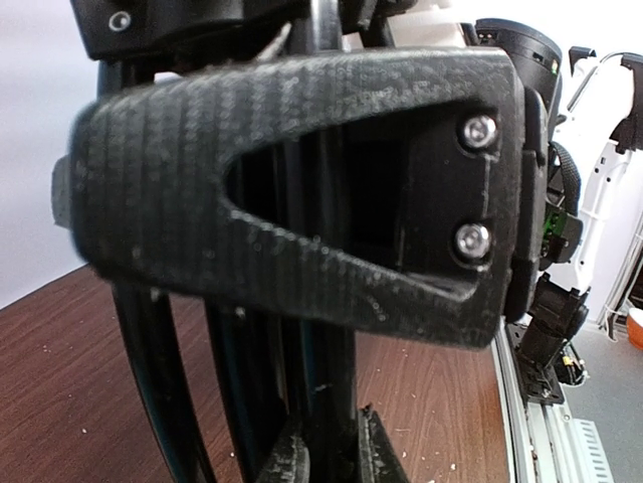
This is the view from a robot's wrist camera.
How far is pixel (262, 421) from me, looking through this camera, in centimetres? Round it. 8
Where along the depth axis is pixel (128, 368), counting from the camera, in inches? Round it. 13
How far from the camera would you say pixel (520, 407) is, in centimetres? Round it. 36
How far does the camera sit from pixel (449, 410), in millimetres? 354
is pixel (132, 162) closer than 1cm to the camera No.
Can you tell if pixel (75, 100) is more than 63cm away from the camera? No.
